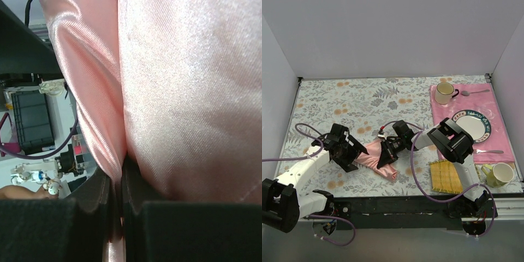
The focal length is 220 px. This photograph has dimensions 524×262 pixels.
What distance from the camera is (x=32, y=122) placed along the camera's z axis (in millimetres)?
2219

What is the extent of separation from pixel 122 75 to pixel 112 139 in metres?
0.03

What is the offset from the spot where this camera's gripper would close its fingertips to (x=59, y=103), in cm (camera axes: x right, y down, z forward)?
(-76.4, -32.0, 214.2)

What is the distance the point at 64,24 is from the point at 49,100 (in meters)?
2.35

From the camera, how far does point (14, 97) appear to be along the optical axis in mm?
2210

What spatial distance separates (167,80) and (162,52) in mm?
13

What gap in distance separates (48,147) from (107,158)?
90.60 inches

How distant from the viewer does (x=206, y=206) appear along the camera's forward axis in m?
0.03

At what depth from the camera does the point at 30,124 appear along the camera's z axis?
2.21 m

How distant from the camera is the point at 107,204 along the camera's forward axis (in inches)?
2.88

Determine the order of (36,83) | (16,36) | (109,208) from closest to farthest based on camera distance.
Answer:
(109,208), (16,36), (36,83)

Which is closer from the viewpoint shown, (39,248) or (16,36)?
(39,248)

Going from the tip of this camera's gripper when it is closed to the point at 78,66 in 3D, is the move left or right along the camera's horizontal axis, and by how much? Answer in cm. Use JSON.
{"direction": "left", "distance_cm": 1.7}

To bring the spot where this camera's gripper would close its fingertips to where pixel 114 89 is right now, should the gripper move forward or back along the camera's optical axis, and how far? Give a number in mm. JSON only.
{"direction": "back", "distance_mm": 35}

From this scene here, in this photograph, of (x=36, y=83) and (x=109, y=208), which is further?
(x=36, y=83)

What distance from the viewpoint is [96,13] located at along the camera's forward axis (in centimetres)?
10.7

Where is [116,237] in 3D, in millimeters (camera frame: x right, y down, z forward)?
(-7, 52, 102)

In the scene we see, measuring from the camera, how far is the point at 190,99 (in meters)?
0.09

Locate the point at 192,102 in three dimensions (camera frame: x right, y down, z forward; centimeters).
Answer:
(2.4, -1.1, 8.4)

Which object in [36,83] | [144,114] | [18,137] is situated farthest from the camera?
[18,137]

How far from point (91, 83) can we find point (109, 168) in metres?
0.04

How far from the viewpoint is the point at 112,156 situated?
0.10 meters

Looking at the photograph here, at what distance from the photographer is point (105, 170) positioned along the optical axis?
0.11 m

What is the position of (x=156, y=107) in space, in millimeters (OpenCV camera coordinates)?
(11, -11, 98)

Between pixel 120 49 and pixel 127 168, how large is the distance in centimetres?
6.3

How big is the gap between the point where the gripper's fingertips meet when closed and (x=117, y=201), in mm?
48

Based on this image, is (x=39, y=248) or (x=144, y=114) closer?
(x=39, y=248)
